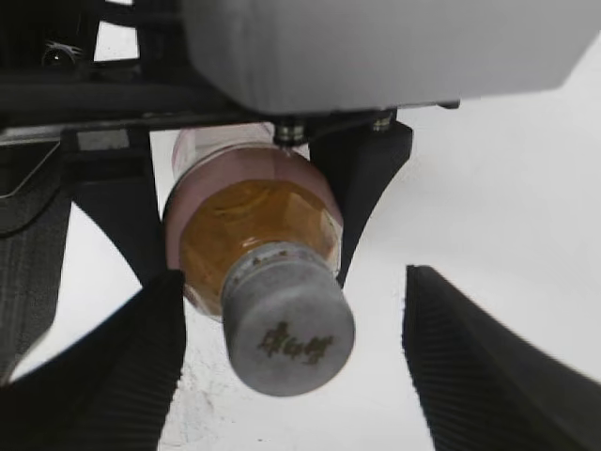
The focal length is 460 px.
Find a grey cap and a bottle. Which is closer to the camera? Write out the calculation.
Grey cap: pixel (288, 323), depth ~ 9.4 cm
Bottle: pixel (254, 220), depth ~ 12.6 cm
Compare the depths: 9.4 < 12.6
Answer: grey cap
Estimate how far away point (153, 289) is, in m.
0.103
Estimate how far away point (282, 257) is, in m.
0.105
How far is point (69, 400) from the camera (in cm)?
6.7
